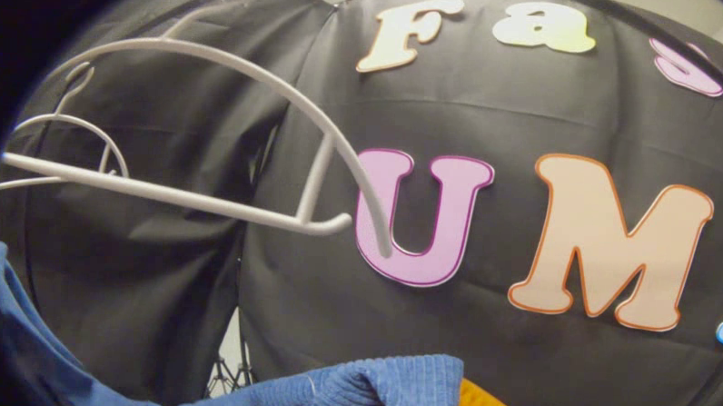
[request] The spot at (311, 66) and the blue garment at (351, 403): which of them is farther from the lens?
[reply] The spot at (311, 66) is farther.
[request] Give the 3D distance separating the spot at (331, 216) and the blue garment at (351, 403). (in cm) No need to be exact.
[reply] I get 58 cm.
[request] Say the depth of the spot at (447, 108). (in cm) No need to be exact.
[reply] It's 53 cm away.
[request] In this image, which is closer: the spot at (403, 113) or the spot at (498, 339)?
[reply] Looks like the spot at (498, 339).
